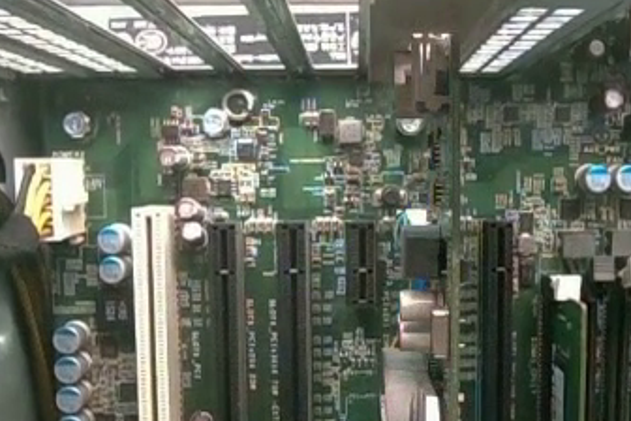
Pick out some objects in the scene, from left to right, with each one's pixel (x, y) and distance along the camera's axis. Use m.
- silver cylindrical capacitor: [70, 337], 0.220 m
- silver cylindrical capacitor: [72, 369], 0.221 m
- silver cylindrical capacitor: [72, 397], 0.221 m
- silver cylindrical capacitor: [113, 239], 0.218 m
- silver cylindrical capacitor: [113, 269], 0.218 m
- silver cylindrical capacitor: [598, 179], 0.220 m

